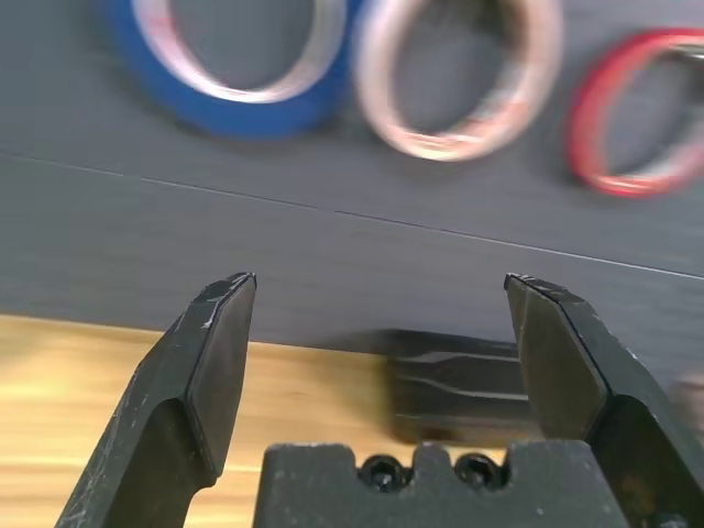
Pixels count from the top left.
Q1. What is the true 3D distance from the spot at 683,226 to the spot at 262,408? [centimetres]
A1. 30.5 centimeters

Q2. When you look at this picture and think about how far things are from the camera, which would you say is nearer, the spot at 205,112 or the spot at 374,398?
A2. the spot at 205,112

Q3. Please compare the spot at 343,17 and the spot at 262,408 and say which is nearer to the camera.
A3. the spot at 343,17

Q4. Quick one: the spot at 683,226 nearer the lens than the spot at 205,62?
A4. nope

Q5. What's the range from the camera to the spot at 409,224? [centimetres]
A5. 27.1 centimeters

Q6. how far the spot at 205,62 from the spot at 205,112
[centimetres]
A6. 2.3 centimeters

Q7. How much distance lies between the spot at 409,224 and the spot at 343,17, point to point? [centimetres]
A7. 12.4 centimeters

